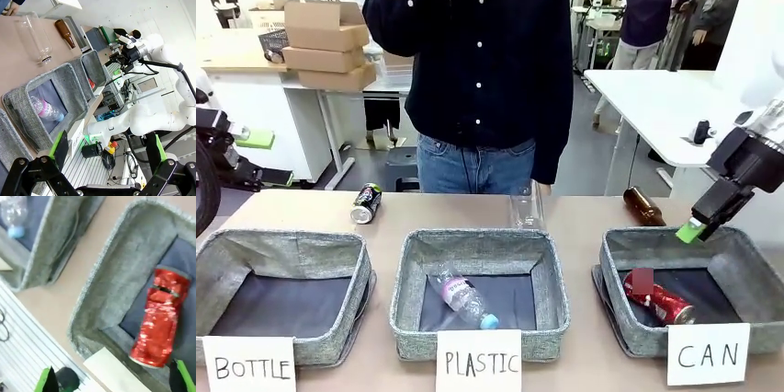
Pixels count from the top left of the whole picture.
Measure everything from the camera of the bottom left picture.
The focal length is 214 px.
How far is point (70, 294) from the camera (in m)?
0.382
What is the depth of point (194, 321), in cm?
28.6
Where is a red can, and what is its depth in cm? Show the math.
Position in the image: (161, 318)
Opposite edges: (143, 314), (178, 323)
Size in the image = sqrt((178 - 143)^2 + (323 - 314)^2) = 36 px
Real size ≈ 4.5 cm
Depth = focal length * real size / size in the image = 214 * 4.5 / 36 = 26.8 cm
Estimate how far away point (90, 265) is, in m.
0.349
